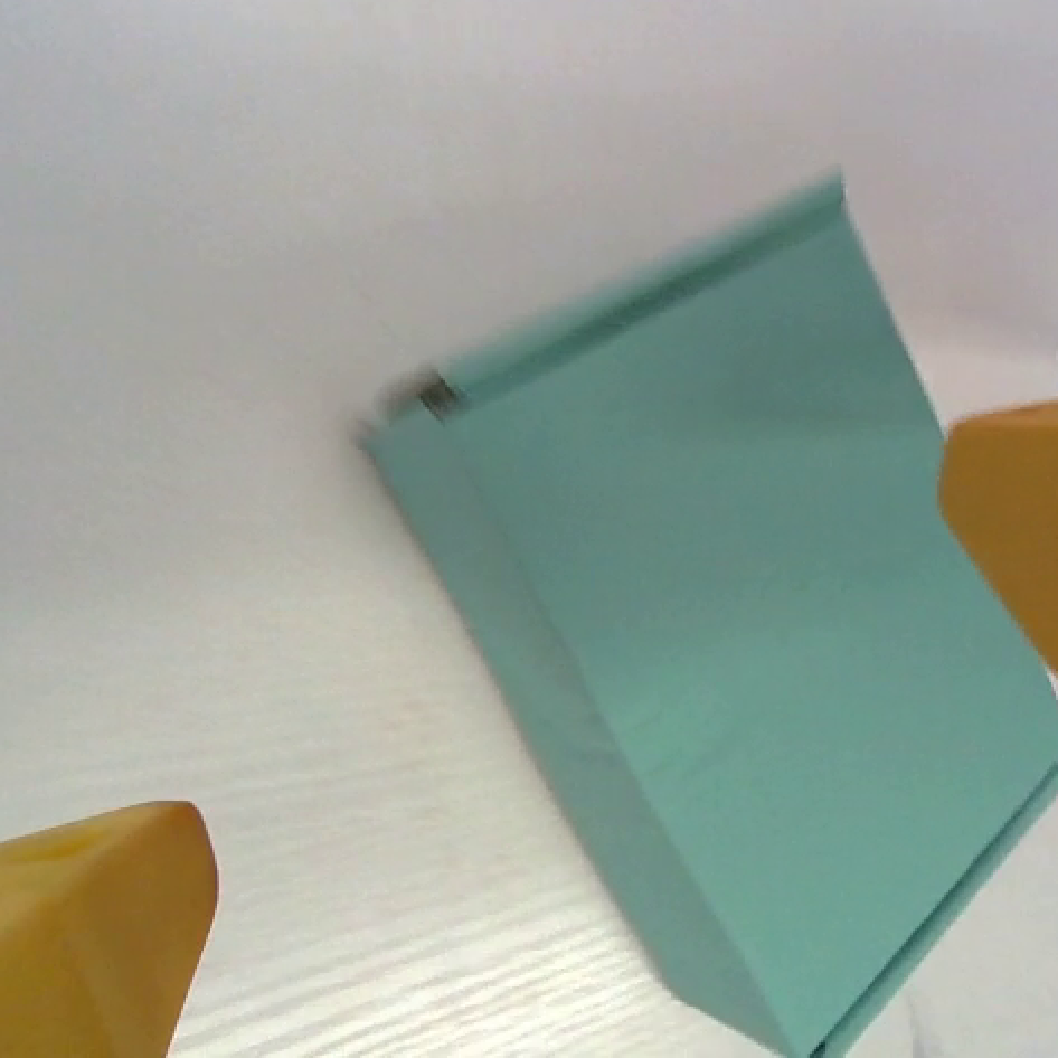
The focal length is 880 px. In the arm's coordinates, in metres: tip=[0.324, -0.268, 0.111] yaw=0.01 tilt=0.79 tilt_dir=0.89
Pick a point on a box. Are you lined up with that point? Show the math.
Box: at (752, 656)
Spot straight below the gripper: (411, 743)
Gap right in the picture ≈ 0.049 m
Gap up in the picture ≈ 0.018 m
Picture right, in the arm's axes = (cos(yaw), sin(yaw)) = (cos(0.01), sin(0.01)) = (1.000, 0.010)
Picture up, in the arm's axes = (-sin(yaw), cos(yaw)) = (-0.010, 1.000)
Move = gap right · picture right + gap up · picture up = 0.049 · (1.000, 0.010) + 0.018 · (-0.010, 1.000) = (0.049, 0.018) m
Goal = tip + move = (0.324, -0.268) + (0.049, 0.018) = (0.373, -0.250) m
Distance to move = √(0.049² + 0.018²) = 0.052 m
Lined up (within 0.02 m)? 0.052 ≥ 0.02, so no
